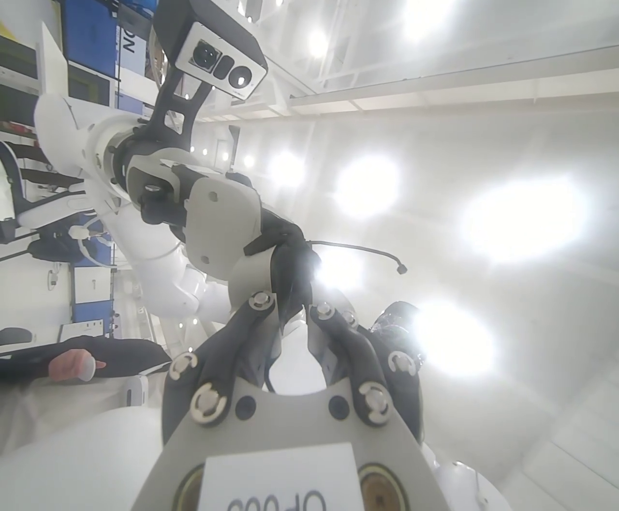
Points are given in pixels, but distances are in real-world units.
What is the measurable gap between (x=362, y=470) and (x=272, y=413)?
0.025 meters

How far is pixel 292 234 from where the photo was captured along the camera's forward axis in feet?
0.386

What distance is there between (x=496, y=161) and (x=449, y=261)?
1.754m

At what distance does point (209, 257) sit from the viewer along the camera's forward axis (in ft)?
0.461

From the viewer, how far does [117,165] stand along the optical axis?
0.165m

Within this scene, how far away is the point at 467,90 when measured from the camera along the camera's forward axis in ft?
11.466

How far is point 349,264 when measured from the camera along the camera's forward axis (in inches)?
194.51

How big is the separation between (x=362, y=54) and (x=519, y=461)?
8.080 meters

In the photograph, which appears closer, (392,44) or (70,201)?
(70,201)

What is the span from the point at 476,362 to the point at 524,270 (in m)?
1.849

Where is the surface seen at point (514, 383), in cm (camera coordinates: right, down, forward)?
(375.2, 224.3, 373.7)

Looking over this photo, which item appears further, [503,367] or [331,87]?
[331,87]

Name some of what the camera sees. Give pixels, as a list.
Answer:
- thin black zip tie (361,249)

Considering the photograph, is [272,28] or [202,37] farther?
[272,28]

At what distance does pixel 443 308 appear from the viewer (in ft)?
13.490

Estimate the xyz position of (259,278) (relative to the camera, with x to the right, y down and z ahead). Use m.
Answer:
(-0.019, 0.012, 0.107)

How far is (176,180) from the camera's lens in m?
0.135

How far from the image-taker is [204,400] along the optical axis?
60 millimetres
